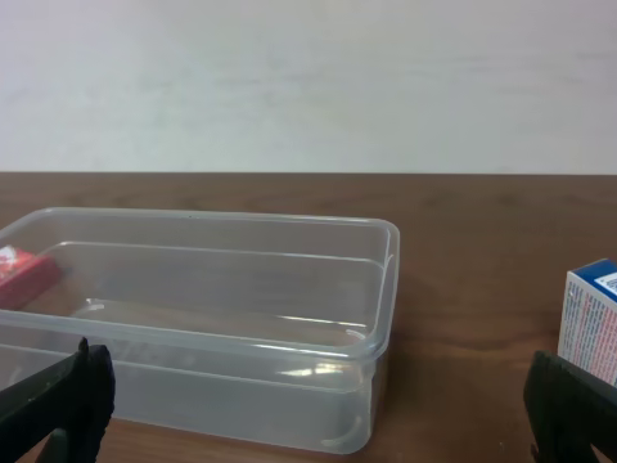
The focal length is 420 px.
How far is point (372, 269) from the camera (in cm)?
30.8
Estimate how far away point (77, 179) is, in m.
0.689
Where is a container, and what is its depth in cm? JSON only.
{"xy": [235, 302], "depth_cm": 35.9}
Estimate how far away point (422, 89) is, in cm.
52.3
